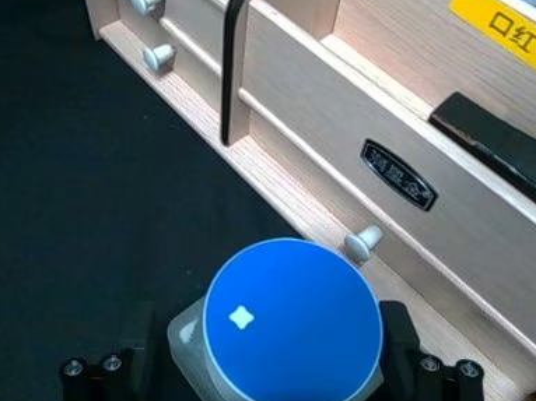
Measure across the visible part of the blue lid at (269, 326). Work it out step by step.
True span ≈ 5.2 cm
Opposite edges: (205, 326), (381, 326)
Span in the image = 381 - 205 = 176 px
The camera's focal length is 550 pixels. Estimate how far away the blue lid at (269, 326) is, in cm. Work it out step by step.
Distance from the camera = focal length · true span / span in the image = 550 · 5.2 / 176 = 16.2 cm
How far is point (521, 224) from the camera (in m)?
0.152
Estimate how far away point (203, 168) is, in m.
0.262
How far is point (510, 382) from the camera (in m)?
0.200
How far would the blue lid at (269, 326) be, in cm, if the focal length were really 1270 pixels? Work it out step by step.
Distance from the camera = focal length · true span / span in the image = 1270 · 5.2 / 176 = 37.5 cm
